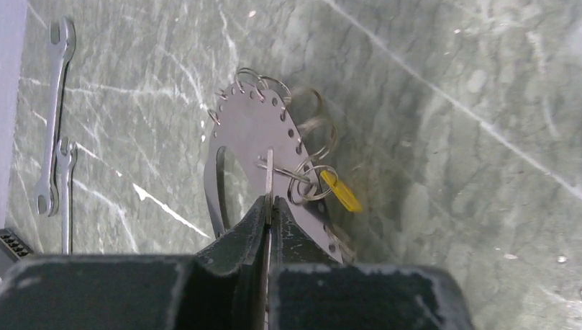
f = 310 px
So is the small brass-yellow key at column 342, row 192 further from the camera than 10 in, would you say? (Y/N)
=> N
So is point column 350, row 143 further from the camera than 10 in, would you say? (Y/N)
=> N
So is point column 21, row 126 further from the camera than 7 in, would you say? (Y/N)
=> Y
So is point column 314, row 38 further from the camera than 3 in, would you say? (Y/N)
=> Y
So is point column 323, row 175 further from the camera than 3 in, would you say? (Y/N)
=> Y
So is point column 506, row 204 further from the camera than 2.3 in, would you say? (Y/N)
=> Y
